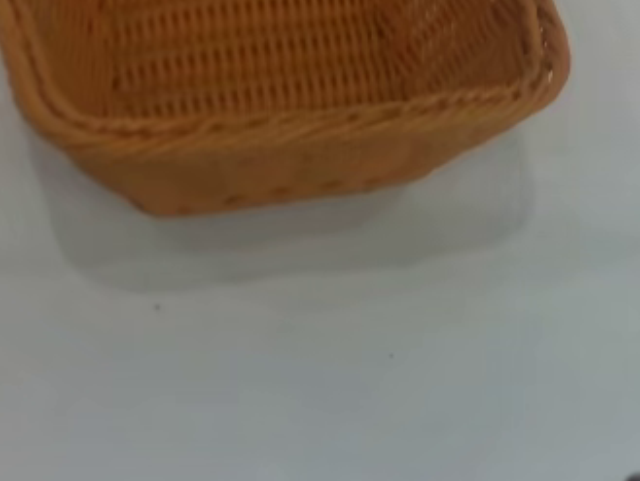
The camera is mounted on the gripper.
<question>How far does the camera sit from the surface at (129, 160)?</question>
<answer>38.6cm.</answer>
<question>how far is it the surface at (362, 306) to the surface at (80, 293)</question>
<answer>10.9cm.</answer>
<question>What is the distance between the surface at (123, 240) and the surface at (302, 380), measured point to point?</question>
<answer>9.2cm.</answer>
